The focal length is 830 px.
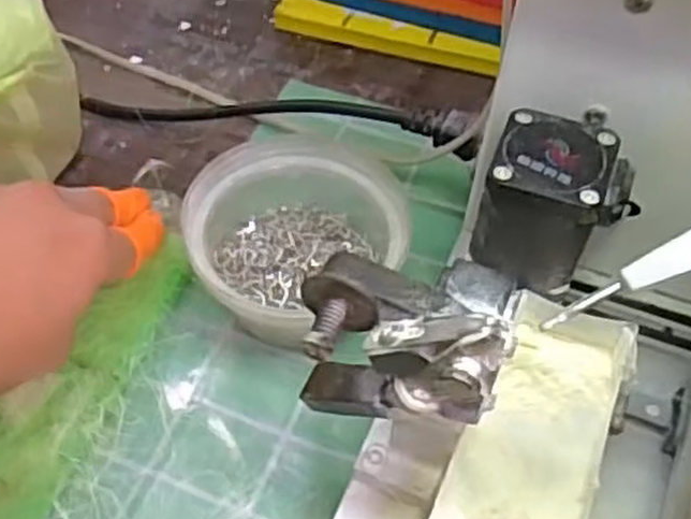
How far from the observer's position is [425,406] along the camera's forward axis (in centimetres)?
24.5

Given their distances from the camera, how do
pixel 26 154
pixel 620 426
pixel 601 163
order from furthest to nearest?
pixel 26 154 → pixel 620 426 → pixel 601 163

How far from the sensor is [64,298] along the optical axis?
0.958 ft

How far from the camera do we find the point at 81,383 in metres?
0.351

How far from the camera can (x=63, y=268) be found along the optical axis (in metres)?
0.294

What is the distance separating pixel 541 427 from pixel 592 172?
4.09 inches

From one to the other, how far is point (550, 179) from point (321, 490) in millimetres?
154

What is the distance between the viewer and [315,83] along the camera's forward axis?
1.627 feet

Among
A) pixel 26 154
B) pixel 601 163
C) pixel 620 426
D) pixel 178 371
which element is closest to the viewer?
pixel 601 163

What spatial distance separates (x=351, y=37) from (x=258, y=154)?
0.498 feet

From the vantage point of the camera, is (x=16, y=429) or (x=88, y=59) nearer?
(x=16, y=429)

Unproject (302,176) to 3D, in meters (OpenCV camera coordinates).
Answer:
(-0.021, -0.039, 0.395)

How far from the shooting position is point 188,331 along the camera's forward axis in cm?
38.2

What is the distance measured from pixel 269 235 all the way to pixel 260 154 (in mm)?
40

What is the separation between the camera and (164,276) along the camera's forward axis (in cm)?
39.2

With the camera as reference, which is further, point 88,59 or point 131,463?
point 88,59

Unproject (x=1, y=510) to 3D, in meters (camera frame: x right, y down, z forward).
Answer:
(-0.137, 0.100, 0.317)

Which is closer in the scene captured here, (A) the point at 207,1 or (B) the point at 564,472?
(B) the point at 564,472

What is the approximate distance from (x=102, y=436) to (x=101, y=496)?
0.084 ft

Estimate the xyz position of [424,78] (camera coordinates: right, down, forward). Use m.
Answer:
(0.046, -0.106, 0.500)

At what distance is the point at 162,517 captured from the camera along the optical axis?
33.0 centimetres

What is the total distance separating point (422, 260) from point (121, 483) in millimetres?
176

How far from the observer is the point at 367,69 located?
1.656 ft
